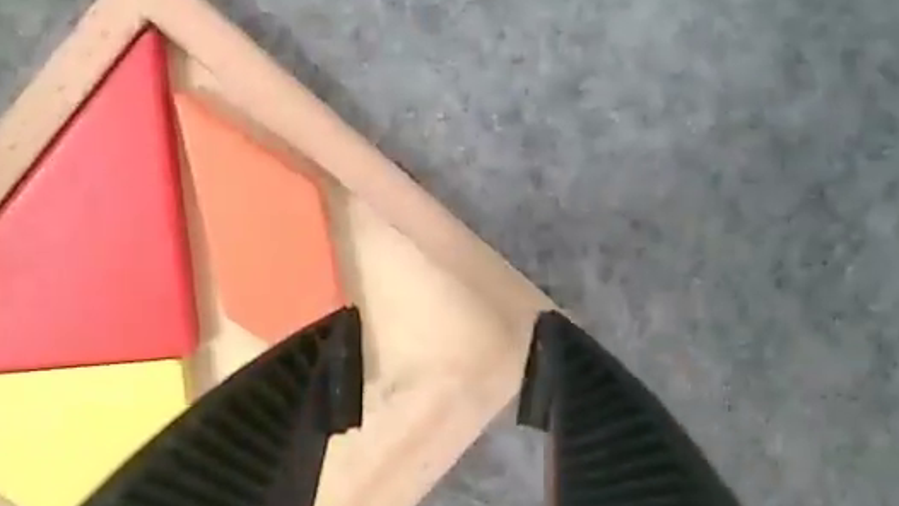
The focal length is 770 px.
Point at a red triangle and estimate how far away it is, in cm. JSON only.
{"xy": [74, 277], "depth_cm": 16.4}
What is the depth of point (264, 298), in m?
0.176
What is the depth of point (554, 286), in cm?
18.5
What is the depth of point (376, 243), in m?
0.178
